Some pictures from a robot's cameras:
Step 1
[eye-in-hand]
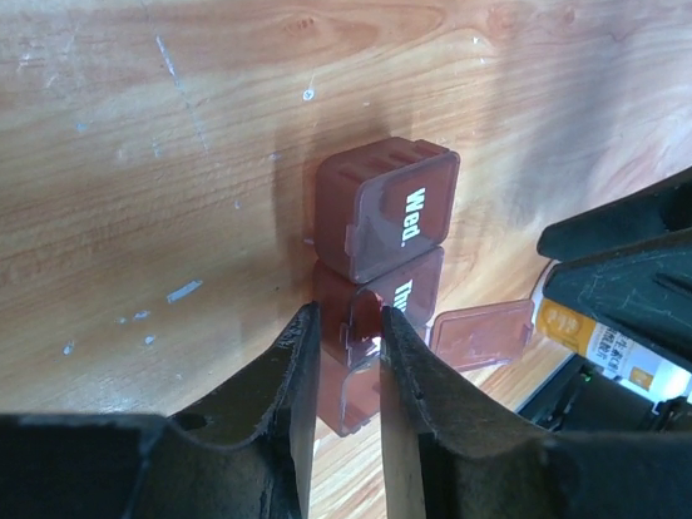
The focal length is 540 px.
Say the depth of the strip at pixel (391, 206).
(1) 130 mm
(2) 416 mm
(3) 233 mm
1
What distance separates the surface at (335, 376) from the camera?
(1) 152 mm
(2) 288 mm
1
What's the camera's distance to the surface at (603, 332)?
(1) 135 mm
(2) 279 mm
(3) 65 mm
2
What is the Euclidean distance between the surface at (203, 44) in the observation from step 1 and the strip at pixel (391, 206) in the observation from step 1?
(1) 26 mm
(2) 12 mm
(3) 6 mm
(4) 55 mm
4
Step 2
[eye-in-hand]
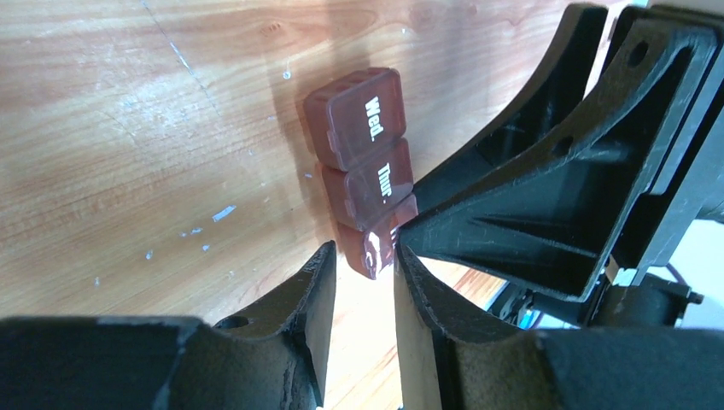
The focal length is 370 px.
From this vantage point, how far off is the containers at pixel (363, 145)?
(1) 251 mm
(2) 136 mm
2
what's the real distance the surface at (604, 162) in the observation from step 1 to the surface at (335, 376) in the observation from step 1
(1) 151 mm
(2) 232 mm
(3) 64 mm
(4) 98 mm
2
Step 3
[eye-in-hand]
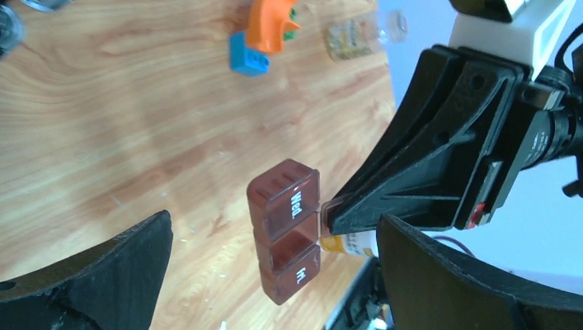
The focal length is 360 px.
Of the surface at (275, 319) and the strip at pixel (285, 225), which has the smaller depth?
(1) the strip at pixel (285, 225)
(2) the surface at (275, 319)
1
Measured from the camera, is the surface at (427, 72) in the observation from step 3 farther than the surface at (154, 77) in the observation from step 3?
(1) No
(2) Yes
1
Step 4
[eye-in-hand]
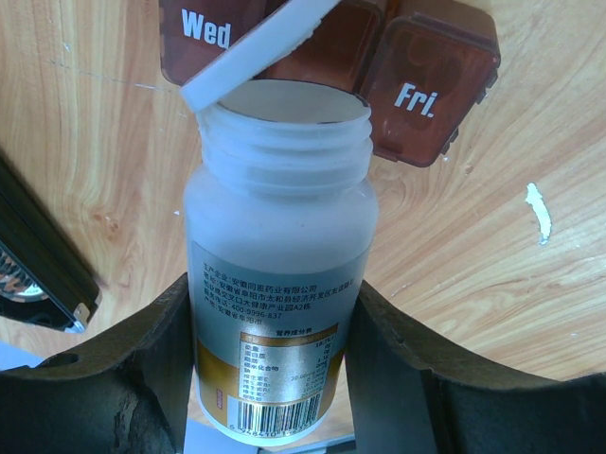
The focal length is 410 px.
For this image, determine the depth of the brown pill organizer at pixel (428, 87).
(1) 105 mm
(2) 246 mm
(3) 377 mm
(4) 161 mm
1
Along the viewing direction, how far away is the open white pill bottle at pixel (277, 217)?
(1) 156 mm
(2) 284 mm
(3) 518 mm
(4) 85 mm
4
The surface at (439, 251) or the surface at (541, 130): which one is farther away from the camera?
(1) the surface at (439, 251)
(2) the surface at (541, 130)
1
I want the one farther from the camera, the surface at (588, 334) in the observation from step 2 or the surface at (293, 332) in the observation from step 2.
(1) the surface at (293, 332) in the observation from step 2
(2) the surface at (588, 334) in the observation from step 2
1
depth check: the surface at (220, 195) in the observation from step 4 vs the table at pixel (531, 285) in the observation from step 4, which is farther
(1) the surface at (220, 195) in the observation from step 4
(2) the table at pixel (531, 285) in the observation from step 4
2
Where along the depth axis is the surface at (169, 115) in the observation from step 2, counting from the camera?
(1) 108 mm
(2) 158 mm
1
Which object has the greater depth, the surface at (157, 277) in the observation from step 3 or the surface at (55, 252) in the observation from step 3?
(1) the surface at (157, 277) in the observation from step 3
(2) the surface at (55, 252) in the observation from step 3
2
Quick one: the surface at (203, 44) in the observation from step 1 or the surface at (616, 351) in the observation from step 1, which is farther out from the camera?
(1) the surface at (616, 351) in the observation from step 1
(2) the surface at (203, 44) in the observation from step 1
1
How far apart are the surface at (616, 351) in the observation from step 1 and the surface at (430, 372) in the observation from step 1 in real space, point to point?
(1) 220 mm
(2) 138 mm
1
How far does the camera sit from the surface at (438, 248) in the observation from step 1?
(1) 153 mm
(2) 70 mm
1
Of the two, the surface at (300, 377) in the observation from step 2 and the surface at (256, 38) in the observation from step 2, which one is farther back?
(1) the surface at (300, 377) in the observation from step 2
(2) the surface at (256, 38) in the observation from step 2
2
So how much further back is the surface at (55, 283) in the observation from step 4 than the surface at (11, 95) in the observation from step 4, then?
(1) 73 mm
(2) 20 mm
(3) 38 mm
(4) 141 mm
1
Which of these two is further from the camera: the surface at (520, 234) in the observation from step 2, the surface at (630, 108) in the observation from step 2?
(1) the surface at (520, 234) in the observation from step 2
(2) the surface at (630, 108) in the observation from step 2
1
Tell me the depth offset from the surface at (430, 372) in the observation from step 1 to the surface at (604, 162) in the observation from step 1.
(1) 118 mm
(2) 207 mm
2
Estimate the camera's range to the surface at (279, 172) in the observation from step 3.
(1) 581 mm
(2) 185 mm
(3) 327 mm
2
